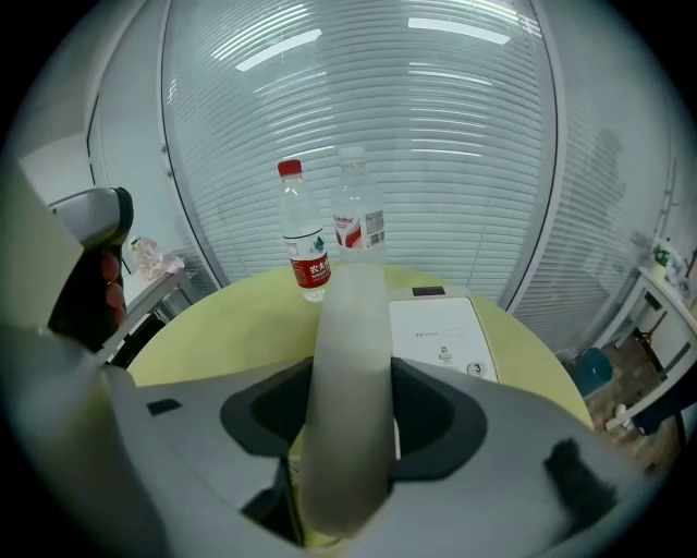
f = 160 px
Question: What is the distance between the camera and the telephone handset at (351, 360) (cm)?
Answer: 10.2 centimetres

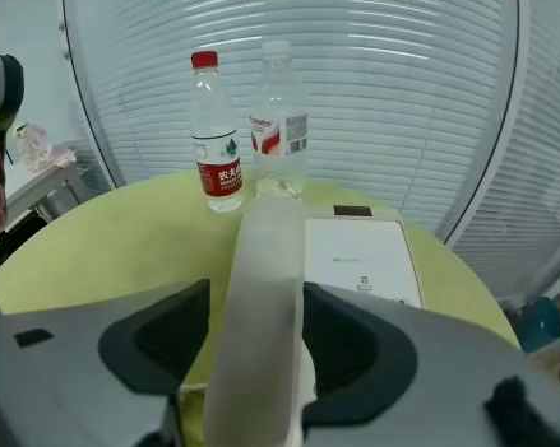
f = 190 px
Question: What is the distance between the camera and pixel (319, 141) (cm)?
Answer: 37.8 centimetres

